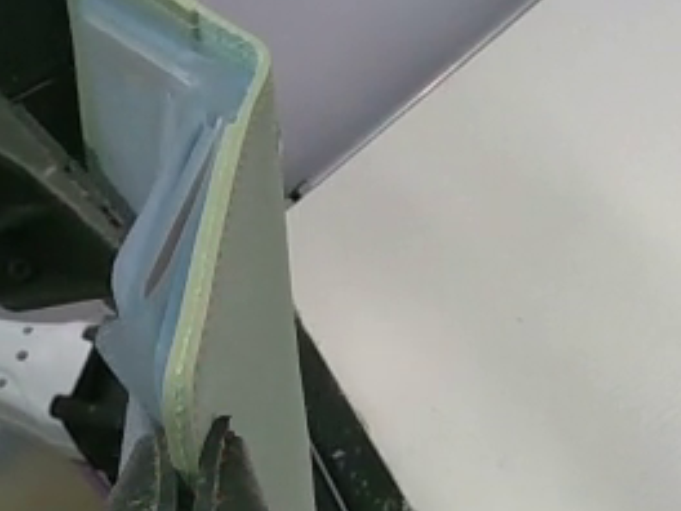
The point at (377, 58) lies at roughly 32 in from the camera.
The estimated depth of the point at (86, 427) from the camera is 20 in.
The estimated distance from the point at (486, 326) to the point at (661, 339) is 4 in.
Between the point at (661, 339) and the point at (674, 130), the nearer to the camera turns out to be the point at (661, 339).
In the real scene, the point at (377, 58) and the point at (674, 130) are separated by 11 in, point to point.
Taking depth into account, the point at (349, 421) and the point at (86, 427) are 7 in apart.
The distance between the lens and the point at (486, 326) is 23 in.
